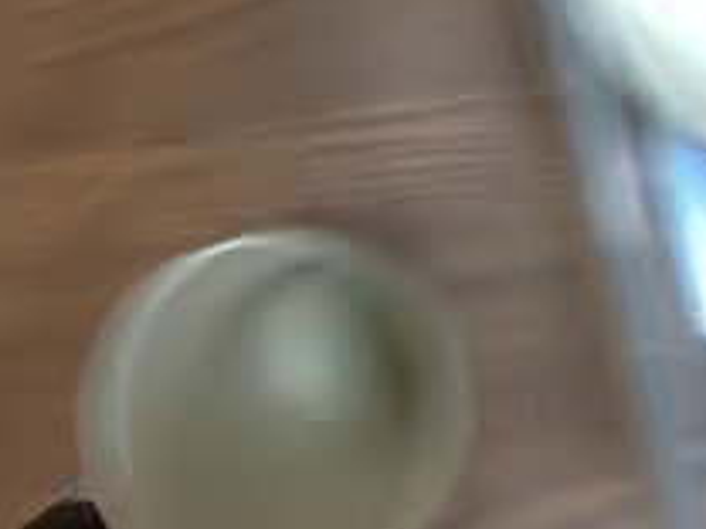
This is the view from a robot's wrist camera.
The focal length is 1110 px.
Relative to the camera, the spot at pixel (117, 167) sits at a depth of 18.3 inches.
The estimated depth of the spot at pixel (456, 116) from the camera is 17.5 inches.
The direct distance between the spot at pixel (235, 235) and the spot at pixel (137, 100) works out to 2.7 inches.
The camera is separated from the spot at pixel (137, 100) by 18.2 inches.
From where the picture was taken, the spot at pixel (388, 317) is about 17.8 inches away.
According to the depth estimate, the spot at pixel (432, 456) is 17.7 inches from the camera.
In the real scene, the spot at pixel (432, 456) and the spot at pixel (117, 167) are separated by 6.9 inches, point to point.
